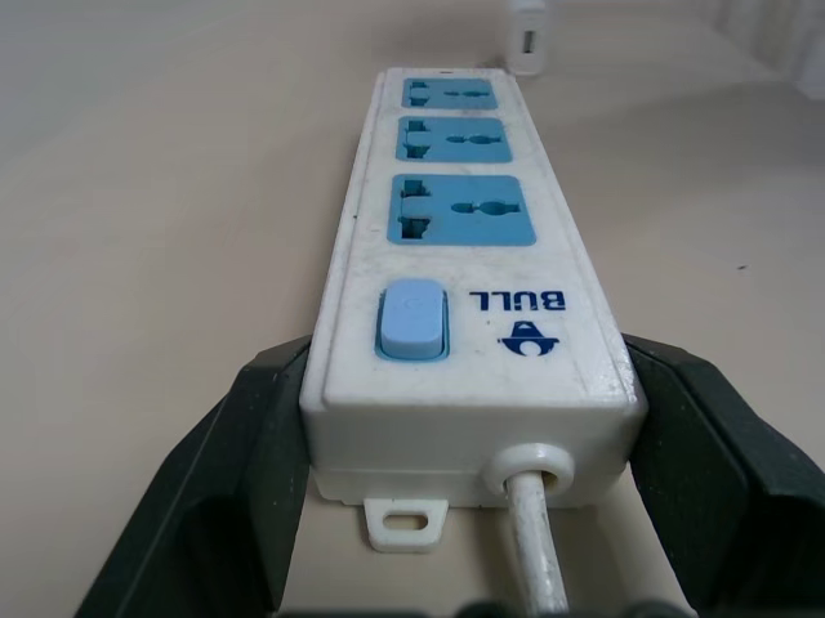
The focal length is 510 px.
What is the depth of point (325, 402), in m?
0.081
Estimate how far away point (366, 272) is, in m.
0.104
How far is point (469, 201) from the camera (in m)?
0.124
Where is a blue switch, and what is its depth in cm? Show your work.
Position in the image: (414, 312)
Edge pixels: (379, 319), (445, 319)
Apparent size = 445 - 379 = 66 px
Physical size ≈ 1.1 cm
Distance = focal length × physical size / apparent size = 510 × 1.1 / 66 = 8.5 cm
